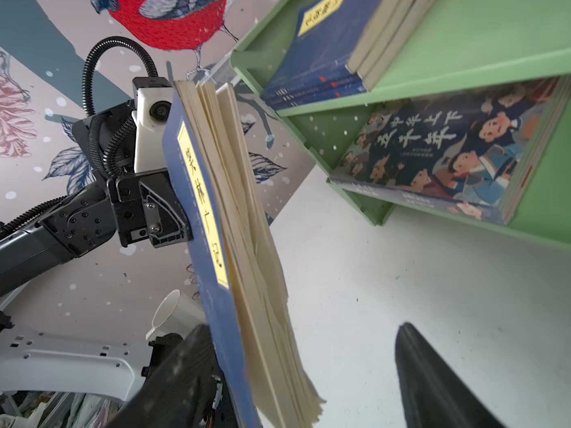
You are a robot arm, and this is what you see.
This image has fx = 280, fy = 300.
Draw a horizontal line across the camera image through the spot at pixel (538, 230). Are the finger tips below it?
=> Yes.
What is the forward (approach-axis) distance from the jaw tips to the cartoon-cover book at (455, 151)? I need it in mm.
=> Roughly 199 millimetres ahead of the tips.
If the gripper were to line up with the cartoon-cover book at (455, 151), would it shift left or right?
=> Right, judging by the image.
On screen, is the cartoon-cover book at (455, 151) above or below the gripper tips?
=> The cartoon-cover book at (455, 151) appears above the gripper tips in the camera image.
